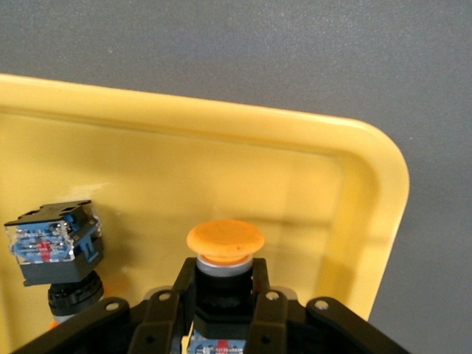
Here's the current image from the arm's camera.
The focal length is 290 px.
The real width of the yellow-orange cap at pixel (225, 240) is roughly 1.5 in.
